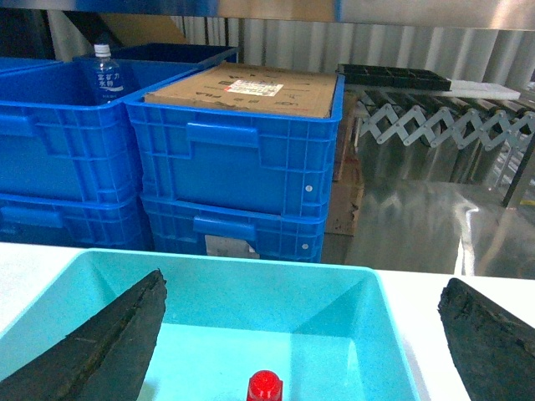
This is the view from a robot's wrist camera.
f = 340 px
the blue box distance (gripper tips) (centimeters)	26.4
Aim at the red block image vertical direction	down
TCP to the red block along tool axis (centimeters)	9.5
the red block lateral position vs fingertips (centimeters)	left by 1.6
